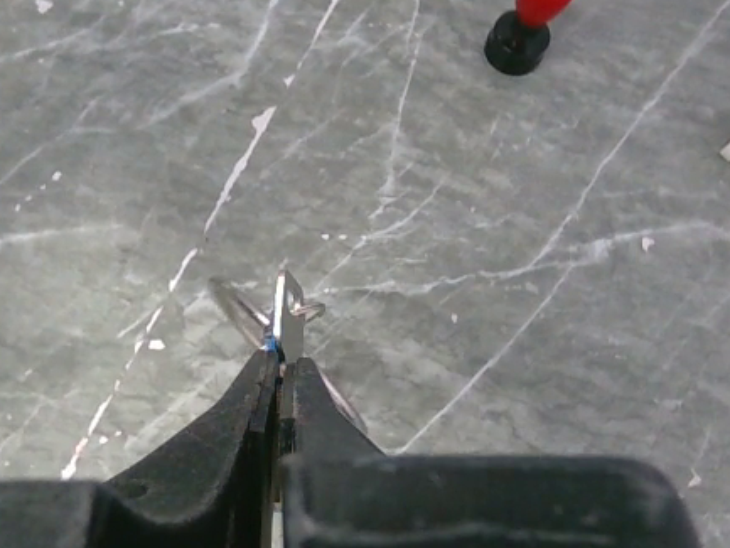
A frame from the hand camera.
1. How far is the spot at pixel column 563, row 85 from where the picture was taken? (in cm)
approximately 47.8 cm
2. From the camera, how far is the spot at pixel column 410, row 255? (in cm)
approximately 41.7 cm
3. Distance of the spot at pixel column 69, row 289 from the lens? (in cm)
approximately 37.9 cm
4. Give me the depth of the spot at pixel column 687, row 386. (in cm)
approximately 41.2 cm
5. How far back is the spot at pixel column 668, row 214 relative to the spot at pixel column 231, row 375, as seen by the camera? (in cm)
approximately 7.7 cm
6. Need depth of the spot at pixel column 150, row 263 from the camera. (in cm)
approximately 39.2 cm
7. Distance of the spot at pixel column 668, row 214 relative to the spot at pixel column 687, row 386? (in cm)
approximately 11.4 cm
